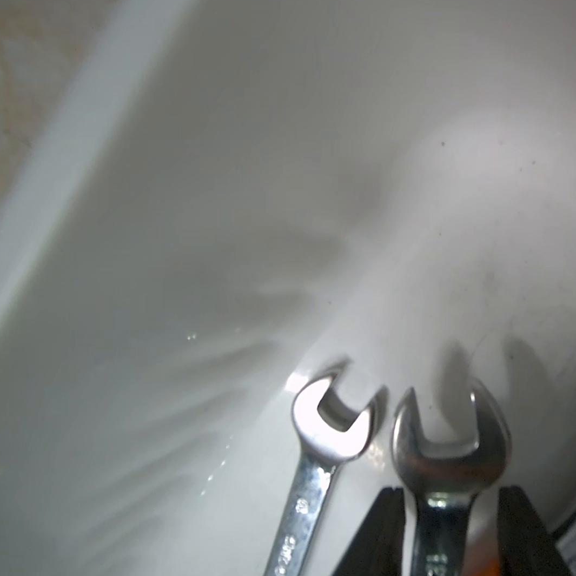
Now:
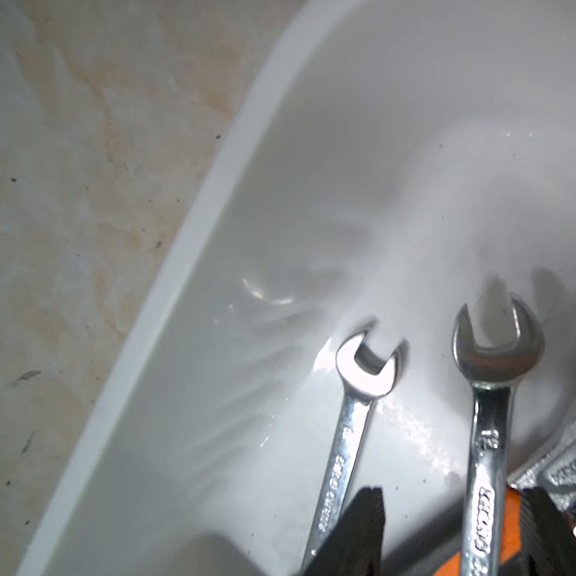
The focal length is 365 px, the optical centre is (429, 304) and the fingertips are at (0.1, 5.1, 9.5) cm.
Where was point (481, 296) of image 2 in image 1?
[481, 338]
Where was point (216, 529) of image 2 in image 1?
out of view
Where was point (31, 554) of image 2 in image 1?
out of view
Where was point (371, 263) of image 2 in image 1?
[344, 284]
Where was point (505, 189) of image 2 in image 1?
[520, 205]
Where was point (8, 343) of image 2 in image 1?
out of view
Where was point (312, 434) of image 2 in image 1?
[255, 501]
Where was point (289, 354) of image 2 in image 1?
[226, 400]
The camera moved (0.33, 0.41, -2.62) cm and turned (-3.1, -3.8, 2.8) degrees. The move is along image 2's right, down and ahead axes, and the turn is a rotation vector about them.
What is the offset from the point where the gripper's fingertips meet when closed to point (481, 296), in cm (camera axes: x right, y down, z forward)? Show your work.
In image 1: (481, 338)
Lens distortion: small
Corrected for the turn = (481, 338) rotated by (3.1, 3.8, -2.8) degrees = (507, 315)
Shift in x = 507 − 481 = 26 px
Pixels from centre = 507 − 429 = 78 px
Depth = (focal length × move right − pixels from centre × move ahead) / shift = (365 × 0.33 − 78 × (-2.62)) / 26 = (120.45 − (-204.36)) / 26 = 324.81 / 26 = 12.5 cm
Right of the camera = (x − centre x) × depth / focal length = (481 − 429) × 12.5 / 365 = 1.8 cm
Down from the camera = (y − centre y) × depth / focal length = (296 − 304) × 12.5 / 365 = -0.3 cm
From the fingertips = (right, down, depth) − fingertips = (1.8, -0.3, 12.5) − (0.1, 5.1, 9.5) = (1.7, -5.4, 3.0) cm
Would the fingertips close on that exact spot? no
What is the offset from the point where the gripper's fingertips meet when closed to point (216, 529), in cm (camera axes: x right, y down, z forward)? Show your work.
In image 1: out of view, so can't triangulate
Depth ≈ 14.9 cm
Right of the camera ≈ -8.8 cm
Down from the camera ≈ 8.6 cm
From the fingertips = (right, down, depth) − fingertips = (-8.8, 8.6, 14.9) − (0.1, 5.1, 9.5) = (-8.9, 3.5, 5.4) cm
Would the fingertips close on that exact spot? no
